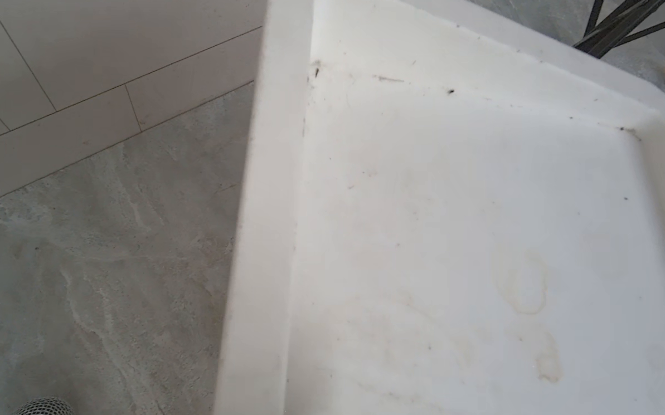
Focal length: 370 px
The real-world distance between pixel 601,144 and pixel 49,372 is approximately 16 inches.
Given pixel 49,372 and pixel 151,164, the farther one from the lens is pixel 151,164.
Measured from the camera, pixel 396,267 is 5 inches away.
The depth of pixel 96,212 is 13 inches.
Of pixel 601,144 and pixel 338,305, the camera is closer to pixel 338,305.
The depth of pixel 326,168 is 5 inches.
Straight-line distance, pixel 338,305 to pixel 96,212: 12 inches.
